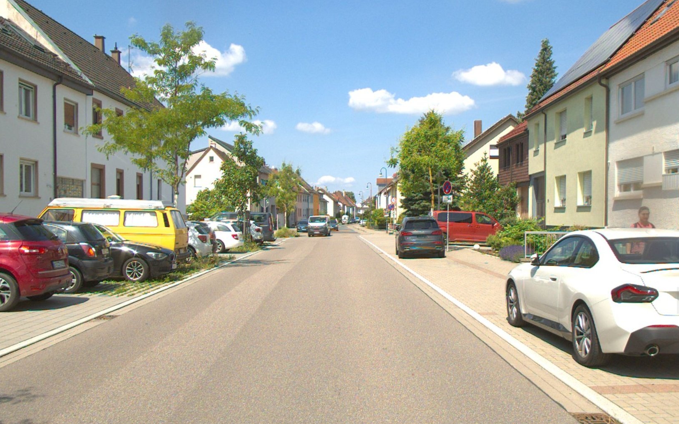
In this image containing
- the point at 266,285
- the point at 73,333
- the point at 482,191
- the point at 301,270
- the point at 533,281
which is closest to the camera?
the point at 533,281

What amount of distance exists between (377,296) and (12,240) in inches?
268

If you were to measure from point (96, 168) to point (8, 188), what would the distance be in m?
8.47

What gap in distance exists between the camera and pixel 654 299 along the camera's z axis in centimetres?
644

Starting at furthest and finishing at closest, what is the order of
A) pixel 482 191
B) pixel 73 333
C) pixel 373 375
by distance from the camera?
pixel 482 191, pixel 73 333, pixel 373 375

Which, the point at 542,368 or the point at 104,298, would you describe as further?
the point at 104,298

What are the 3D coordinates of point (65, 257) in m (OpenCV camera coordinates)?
(-5.04, 0.80, 12.52)

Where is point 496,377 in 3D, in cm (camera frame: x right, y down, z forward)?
(157, 157, 670)

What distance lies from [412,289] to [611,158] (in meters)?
13.7

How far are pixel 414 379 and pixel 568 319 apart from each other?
2261 mm

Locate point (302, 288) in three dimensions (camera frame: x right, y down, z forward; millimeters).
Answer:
(-826, 1651, 15334)

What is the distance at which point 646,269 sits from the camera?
6.64 metres

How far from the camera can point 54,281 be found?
39.2 ft

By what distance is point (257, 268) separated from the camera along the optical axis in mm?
22235

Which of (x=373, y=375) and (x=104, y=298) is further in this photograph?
(x=104, y=298)

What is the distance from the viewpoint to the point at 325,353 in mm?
7880

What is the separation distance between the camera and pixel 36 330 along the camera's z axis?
9.71m

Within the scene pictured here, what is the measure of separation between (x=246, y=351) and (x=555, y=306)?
3.78 metres

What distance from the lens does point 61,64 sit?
29.9 m

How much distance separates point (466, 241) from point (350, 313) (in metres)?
27.2

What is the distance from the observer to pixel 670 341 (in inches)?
245

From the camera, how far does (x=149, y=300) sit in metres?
13.8
